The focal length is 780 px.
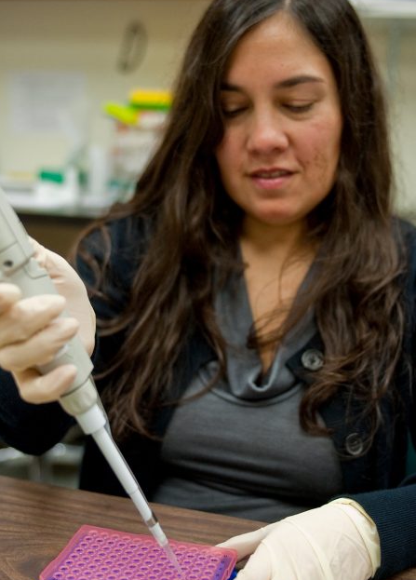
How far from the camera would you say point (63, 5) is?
9.03 ft

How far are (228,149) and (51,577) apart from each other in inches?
26.7

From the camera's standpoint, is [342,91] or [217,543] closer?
[217,543]

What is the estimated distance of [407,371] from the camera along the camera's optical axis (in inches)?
43.4

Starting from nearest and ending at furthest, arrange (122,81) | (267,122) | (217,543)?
(217,543) → (267,122) → (122,81)

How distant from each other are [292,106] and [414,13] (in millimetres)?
1214

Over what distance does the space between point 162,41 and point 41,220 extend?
892 mm

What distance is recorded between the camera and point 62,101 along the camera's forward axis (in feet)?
9.20

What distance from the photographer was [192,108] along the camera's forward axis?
45.3 inches

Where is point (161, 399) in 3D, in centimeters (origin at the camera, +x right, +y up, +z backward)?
(-7, -15, -108)

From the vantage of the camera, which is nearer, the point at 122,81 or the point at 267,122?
the point at 267,122

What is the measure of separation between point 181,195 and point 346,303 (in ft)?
0.98

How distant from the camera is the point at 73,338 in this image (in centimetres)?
63

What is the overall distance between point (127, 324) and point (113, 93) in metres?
1.79

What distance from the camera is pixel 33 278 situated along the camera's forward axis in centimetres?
60

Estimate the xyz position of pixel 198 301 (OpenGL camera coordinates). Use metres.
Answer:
(-0.01, -0.02, -1.15)

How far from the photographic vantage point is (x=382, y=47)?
7.99 feet

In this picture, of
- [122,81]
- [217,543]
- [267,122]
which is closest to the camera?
[217,543]

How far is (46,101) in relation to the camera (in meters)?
2.83

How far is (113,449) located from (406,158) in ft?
6.68

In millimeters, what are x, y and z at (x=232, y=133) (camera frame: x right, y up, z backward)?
(35, 224, -1125)

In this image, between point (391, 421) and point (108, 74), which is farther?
point (108, 74)

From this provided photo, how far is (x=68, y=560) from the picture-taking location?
685 millimetres
